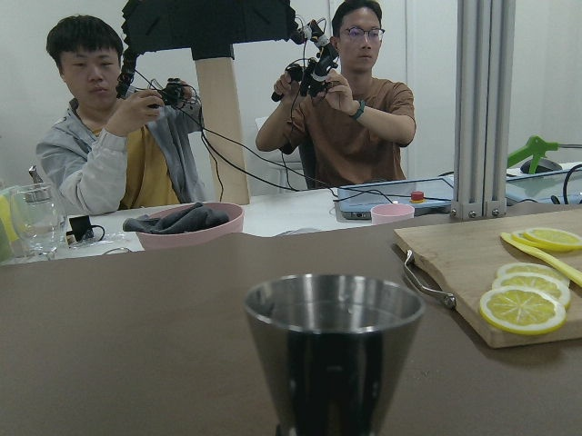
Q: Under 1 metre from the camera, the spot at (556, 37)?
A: No
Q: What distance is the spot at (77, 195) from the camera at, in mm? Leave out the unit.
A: 1216
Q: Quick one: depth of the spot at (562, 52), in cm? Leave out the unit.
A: 232.0
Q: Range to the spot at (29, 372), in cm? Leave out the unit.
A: 34.2
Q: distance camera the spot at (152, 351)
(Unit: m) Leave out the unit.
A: 0.357
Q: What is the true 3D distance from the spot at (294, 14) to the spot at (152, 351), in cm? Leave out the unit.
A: 98.1
